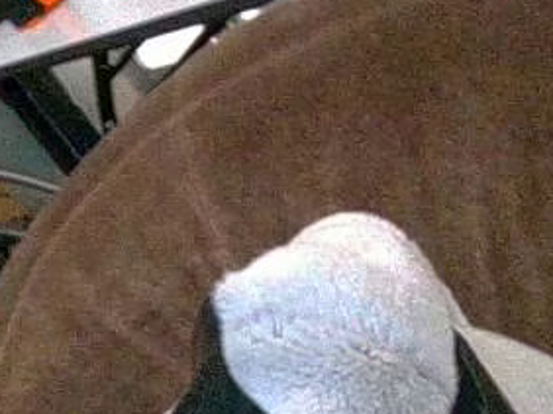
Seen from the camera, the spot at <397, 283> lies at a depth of 2.8 inches.
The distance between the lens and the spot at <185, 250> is 23.6 inches.
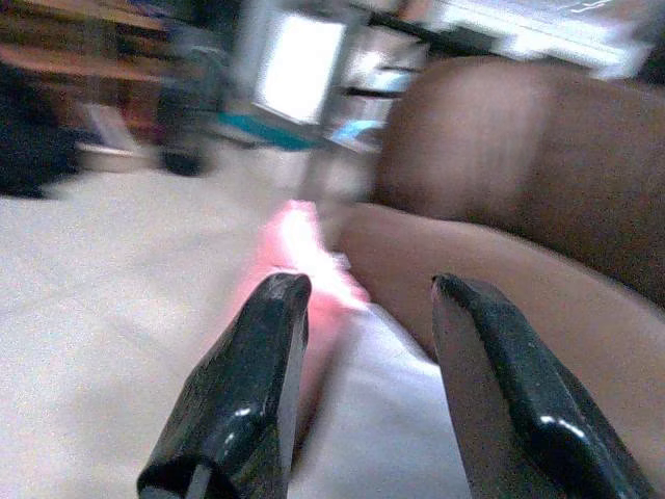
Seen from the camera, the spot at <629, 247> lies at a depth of 32.3 inches.
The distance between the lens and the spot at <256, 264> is 22.9 inches.
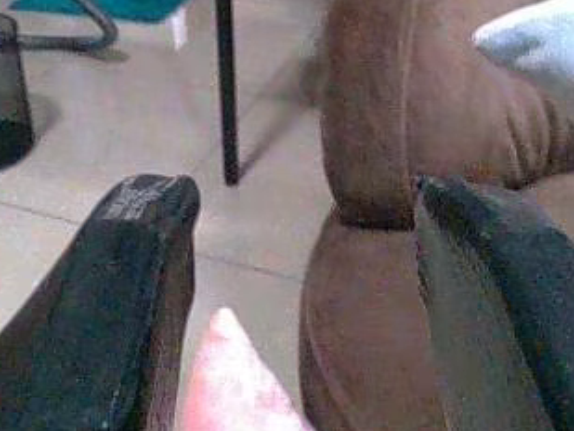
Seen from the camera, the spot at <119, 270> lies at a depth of 2.8 inches.
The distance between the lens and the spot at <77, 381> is 2.4 inches.
